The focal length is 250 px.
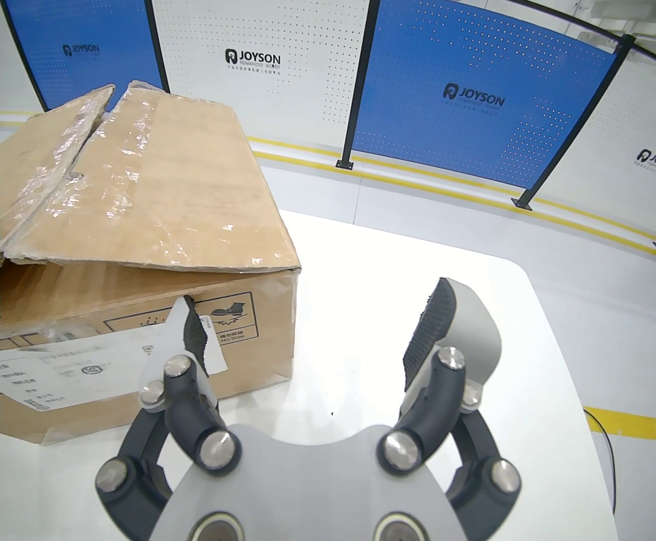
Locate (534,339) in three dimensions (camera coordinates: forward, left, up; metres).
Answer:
(0.319, -0.282, -0.092)

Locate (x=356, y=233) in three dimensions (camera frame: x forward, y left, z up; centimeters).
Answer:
(42.2, -5.7, 6.0)

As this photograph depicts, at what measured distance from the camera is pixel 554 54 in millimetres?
1295

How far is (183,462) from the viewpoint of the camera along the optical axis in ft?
0.656

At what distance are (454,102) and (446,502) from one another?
2.153 meters

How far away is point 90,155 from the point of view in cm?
15.6

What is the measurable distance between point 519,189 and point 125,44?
3.217 meters

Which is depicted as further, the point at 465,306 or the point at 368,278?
the point at 368,278

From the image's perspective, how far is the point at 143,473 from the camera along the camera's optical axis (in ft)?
0.209

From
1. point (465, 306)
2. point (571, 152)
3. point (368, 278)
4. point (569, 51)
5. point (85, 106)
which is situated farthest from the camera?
point (571, 152)

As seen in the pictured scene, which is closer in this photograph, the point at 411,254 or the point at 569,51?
the point at 411,254

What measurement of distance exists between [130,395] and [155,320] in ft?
0.286

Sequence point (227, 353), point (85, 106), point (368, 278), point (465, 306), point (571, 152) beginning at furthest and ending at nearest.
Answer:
point (571, 152)
point (368, 278)
point (85, 106)
point (227, 353)
point (465, 306)

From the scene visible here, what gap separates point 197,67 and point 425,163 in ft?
6.172

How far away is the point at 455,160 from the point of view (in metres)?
1.884

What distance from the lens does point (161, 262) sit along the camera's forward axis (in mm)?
118

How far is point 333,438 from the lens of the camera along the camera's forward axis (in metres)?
0.222

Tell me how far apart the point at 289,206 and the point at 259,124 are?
0.987m

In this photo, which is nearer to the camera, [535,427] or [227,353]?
[227,353]

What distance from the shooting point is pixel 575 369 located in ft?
3.358

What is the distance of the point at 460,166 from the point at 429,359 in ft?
7.459

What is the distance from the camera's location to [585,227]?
183.0 cm

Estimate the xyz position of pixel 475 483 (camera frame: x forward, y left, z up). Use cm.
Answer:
(6.2, -4.0, -5.6)
